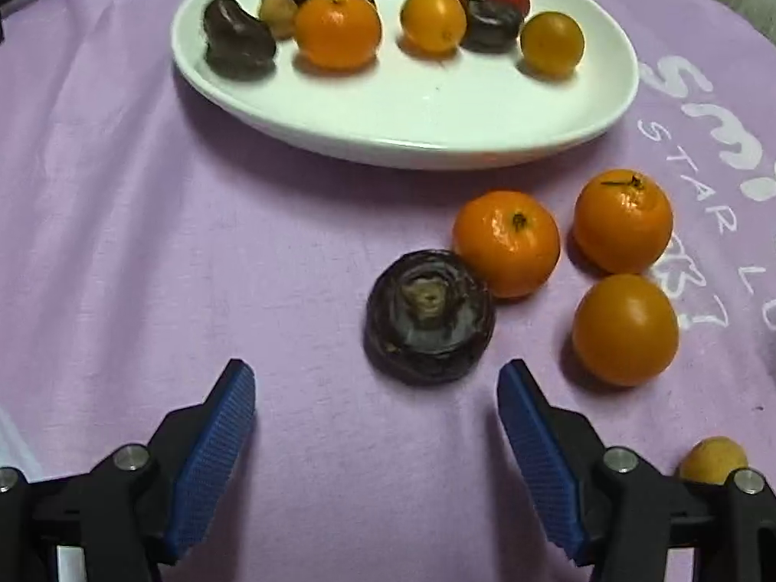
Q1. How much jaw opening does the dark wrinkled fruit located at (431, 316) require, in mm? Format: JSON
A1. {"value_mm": 37}

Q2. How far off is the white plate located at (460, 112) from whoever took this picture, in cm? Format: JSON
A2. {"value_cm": 21.4}

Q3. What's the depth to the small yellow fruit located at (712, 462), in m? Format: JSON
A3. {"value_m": 0.104}

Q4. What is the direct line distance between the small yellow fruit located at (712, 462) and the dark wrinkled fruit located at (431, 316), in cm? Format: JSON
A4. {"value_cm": 10.1}

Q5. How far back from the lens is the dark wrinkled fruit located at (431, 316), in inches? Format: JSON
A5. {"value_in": 5.2}

